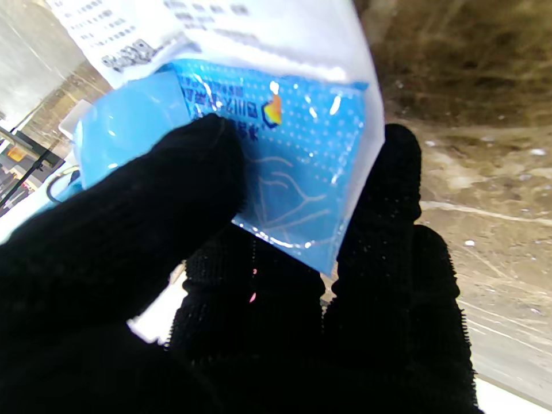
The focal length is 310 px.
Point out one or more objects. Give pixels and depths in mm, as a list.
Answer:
- glossy blue-and-white seasoning packet (294,149): 82 mm

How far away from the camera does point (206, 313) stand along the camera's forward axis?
0.350 feet

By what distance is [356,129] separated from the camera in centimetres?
7.4

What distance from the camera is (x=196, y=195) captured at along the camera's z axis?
0.070 m

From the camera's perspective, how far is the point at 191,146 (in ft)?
0.243

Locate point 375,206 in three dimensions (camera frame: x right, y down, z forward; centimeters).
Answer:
(2.8, 0.0, 8.8)

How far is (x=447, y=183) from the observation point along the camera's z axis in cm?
10.8

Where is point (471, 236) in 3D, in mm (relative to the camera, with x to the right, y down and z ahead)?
(80, 12, 130)

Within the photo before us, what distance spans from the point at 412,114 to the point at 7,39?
0.268 m

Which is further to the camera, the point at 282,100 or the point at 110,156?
the point at 110,156

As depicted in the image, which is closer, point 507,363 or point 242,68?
point 242,68

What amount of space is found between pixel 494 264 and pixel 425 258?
0.198ft

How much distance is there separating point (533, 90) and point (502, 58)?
0.010m

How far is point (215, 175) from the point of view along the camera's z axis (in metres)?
0.074

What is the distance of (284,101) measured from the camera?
7.9 centimetres

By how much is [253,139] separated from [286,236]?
29mm

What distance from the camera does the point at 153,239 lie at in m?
0.061

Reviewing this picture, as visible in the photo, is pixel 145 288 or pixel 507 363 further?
pixel 507 363
